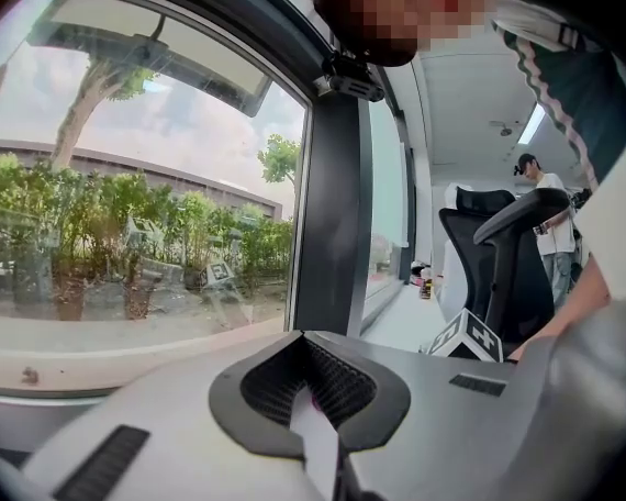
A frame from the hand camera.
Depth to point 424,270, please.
~1.058 m.
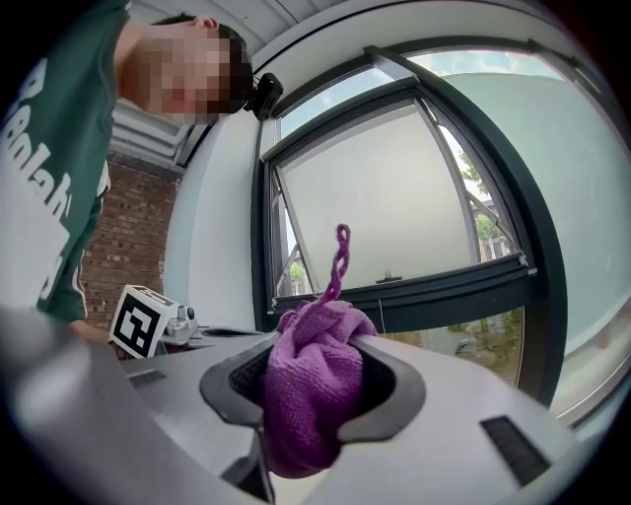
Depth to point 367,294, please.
~0.364 m.
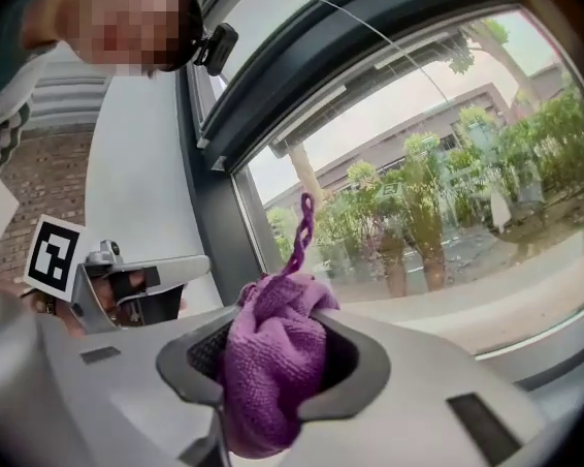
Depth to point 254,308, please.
~0.086 m.
